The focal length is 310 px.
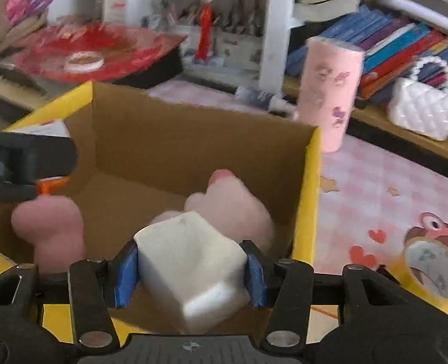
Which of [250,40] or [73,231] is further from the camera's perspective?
[250,40]

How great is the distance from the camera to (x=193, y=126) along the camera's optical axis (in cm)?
30.3

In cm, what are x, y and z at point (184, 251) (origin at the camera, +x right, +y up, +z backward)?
(-1.5, -2.7, -12.0)

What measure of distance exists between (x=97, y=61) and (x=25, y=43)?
349 mm

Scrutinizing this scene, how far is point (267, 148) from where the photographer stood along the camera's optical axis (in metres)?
0.292

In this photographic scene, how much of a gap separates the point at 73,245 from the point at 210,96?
0.440 m

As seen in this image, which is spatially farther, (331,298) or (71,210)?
(71,210)

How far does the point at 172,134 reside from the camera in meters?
0.314

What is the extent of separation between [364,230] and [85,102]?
34.5cm

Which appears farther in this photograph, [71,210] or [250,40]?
[250,40]

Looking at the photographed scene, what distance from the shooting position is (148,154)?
1.105ft

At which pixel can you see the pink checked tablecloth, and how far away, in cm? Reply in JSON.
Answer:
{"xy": [392, 195], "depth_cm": 41.2}

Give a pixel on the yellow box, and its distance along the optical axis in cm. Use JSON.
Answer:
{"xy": [308, 199], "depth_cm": 19.9}

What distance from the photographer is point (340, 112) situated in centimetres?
43.9

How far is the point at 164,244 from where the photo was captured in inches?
4.83

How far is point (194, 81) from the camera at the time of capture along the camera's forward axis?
2.244ft

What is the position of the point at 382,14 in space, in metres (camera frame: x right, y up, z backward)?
(0.311, 0.309, -0.488)

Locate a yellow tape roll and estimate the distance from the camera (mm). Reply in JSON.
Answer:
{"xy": [438, 273], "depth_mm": 280}

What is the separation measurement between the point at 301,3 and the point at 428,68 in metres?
0.266

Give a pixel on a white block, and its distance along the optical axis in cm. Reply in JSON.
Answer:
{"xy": [192, 282], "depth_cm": 11.1}

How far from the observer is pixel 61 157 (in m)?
0.115
